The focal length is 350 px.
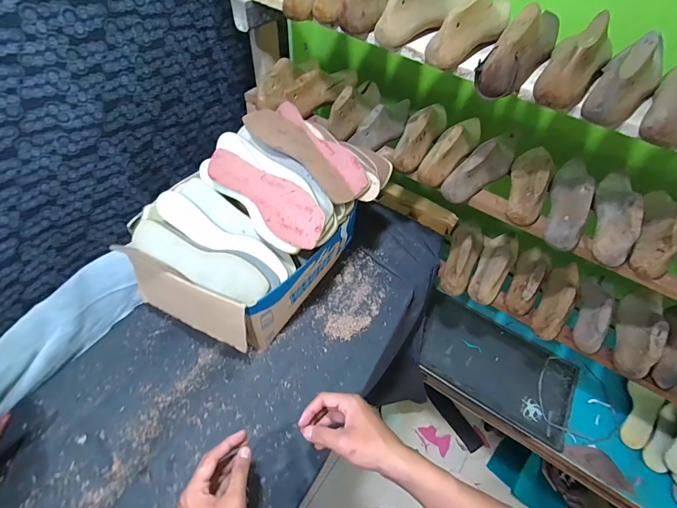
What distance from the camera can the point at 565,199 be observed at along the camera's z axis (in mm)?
600

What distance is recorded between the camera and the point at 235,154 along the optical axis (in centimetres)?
59.1

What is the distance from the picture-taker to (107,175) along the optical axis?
2.312 ft

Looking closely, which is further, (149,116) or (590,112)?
(149,116)

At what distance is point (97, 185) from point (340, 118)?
51.1 cm

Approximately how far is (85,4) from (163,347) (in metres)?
0.592

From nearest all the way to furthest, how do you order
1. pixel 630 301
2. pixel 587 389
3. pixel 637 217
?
1. pixel 637 217
2. pixel 630 301
3. pixel 587 389

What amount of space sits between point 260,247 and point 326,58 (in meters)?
0.740

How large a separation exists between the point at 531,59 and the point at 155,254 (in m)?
0.648

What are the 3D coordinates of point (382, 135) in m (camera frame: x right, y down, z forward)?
(0.090, -0.243, 0.698)

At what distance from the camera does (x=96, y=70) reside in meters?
0.595

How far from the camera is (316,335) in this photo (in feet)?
2.280

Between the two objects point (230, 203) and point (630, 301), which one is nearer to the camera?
point (230, 203)

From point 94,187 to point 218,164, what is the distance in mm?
305

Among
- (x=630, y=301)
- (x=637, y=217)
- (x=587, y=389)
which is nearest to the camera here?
(x=637, y=217)

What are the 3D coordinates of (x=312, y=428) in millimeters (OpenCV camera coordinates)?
(-34, 226, 450)

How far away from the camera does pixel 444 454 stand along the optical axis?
1366 millimetres

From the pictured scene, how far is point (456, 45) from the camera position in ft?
1.633

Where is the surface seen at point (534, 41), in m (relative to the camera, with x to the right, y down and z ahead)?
(0.276, -0.299, 0.478)

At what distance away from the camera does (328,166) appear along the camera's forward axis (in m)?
0.625

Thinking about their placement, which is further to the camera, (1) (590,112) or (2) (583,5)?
(2) (583,5)

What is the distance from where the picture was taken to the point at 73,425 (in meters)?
0.575

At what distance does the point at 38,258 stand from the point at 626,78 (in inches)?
39.66
